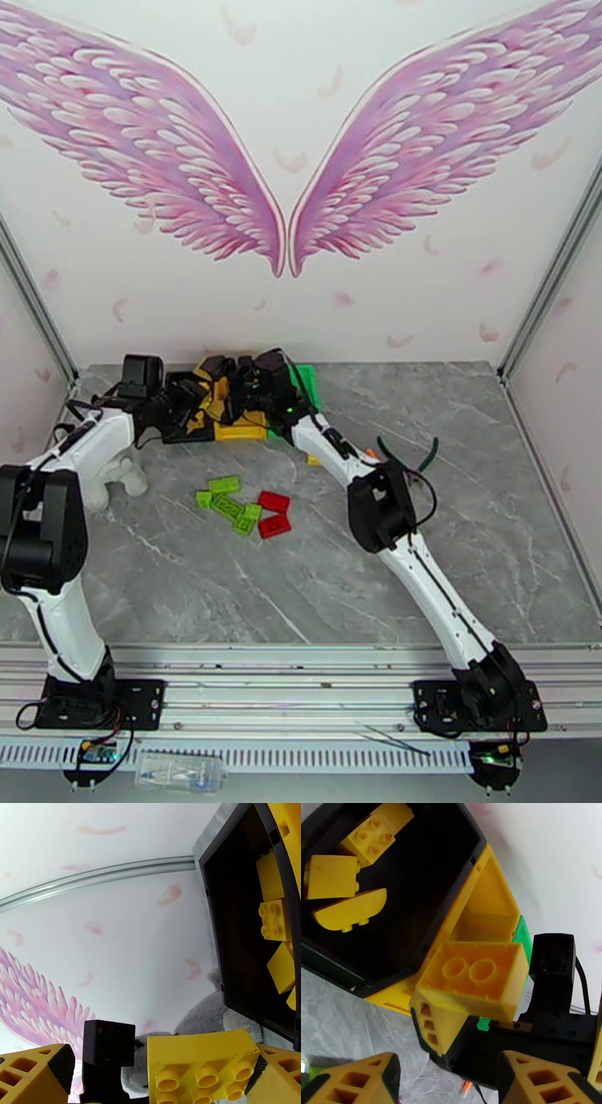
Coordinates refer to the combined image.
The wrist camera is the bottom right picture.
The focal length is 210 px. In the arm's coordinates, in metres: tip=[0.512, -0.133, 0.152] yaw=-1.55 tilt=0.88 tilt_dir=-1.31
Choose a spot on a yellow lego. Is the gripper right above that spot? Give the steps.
Yellow lego: at (470, 974)
Where the gripper would land: (354, 993)
Gap right in the image ≈ 0.020 m
Gap up in the image ≈ 0.037 m
Image right, in the arm's axes = (cos(yaw), sin(yaw)) = (cos(-1.55), sin(-1.55)) = (0.021, -1.000)
Image up, in the arm's axes = (-sin(yaw), cos(yaw)) = (1.000, 0.021)
Move = gap right * image right + gap up * image up = 0.020 * (0.021, -1.000) + 0.037 * (1.000, 0.021) = (0.037, -0.019) m
Goal = tip + move = (0.512, -0.133) + (0.037, -0.019) = (0.549, -0.152) m
Length of the move = sqrt(0.037^2 + (-0.019)^2) = 0.042 m
Lined up (within 0.02 m)? 0.042 >= 0.02, so no
